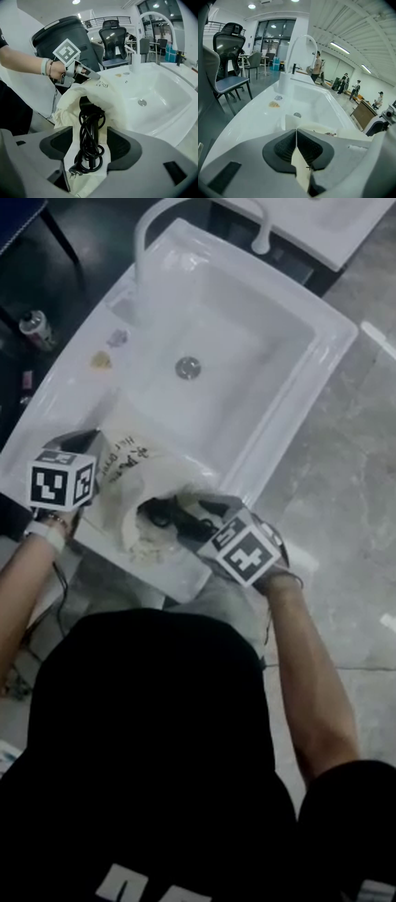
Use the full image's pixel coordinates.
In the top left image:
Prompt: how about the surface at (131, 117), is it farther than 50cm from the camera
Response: no

